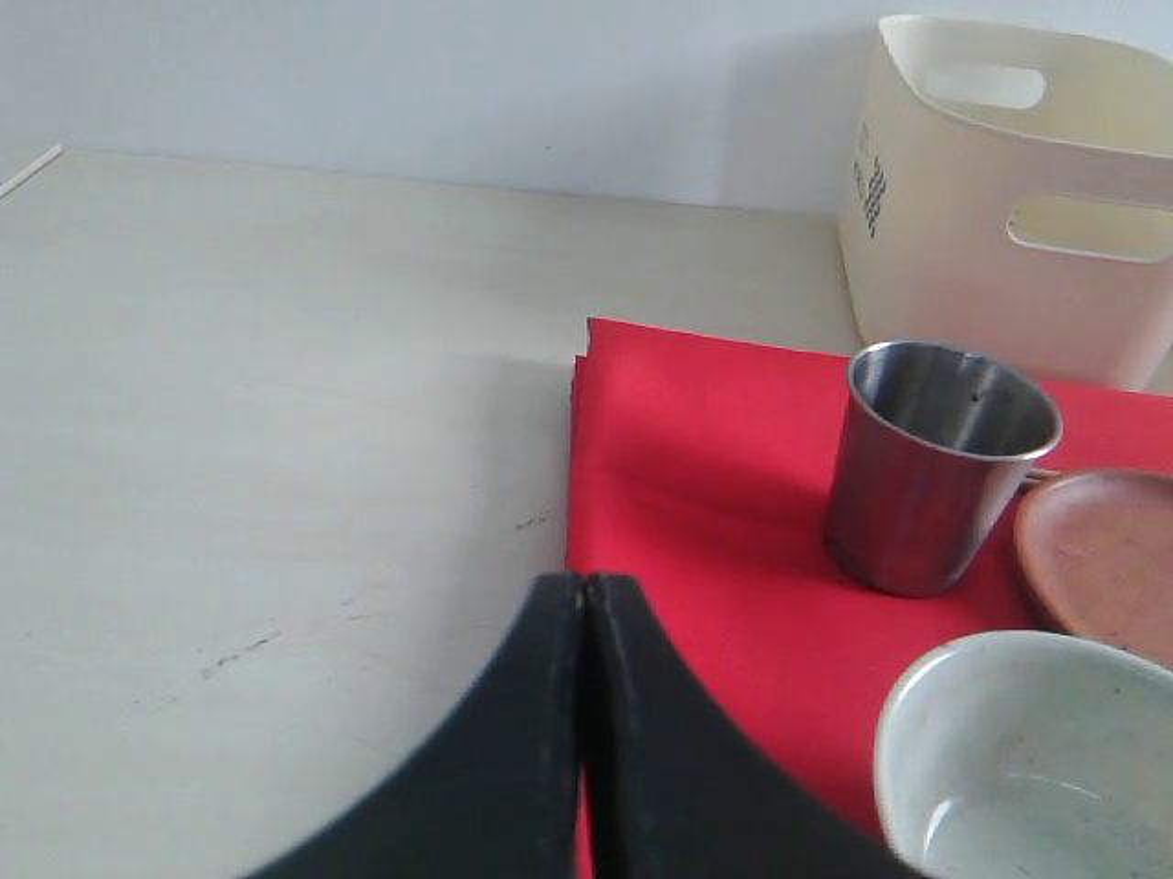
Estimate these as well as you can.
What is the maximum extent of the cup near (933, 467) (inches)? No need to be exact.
4in.
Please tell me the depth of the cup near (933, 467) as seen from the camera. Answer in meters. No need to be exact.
0.32m.
